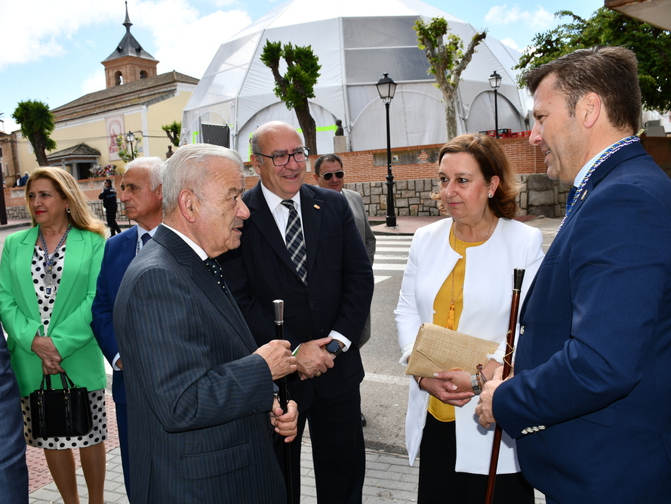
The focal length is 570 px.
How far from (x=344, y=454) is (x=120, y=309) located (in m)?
1.65

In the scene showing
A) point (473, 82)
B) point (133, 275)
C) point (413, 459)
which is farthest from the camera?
point (473, 82)

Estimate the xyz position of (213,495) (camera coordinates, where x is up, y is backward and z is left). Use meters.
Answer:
(-0.79, -1.84, 0.40)

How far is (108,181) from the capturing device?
22.0m

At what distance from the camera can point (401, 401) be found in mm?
4857

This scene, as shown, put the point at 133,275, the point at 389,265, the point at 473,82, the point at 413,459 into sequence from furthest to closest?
the point at 473,82
the point at 389,265
the point at 413,459
the point at 133,275

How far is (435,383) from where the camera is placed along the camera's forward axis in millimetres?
2503

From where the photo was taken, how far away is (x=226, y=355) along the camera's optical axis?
194 cm

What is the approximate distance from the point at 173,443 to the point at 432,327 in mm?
1134

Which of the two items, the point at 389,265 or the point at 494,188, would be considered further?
the point at 389,265

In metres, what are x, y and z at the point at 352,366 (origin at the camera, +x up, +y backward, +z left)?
(-0.62, -3.10, -0.09)

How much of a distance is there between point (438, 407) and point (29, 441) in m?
2.42

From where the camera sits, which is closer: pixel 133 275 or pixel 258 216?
pixel 133 275

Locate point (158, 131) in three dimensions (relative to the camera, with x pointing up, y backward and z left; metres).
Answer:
(10.52, -49.97, 15.55)

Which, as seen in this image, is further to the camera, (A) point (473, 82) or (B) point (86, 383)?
(A) point (473, 82)

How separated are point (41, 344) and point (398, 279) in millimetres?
7086

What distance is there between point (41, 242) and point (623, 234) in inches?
133

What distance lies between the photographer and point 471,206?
276cm

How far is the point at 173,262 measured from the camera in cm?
190

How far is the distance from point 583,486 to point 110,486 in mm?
3113

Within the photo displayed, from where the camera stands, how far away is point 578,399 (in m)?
1.58

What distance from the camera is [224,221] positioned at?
6.85 feet

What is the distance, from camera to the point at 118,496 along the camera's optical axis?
142 inches
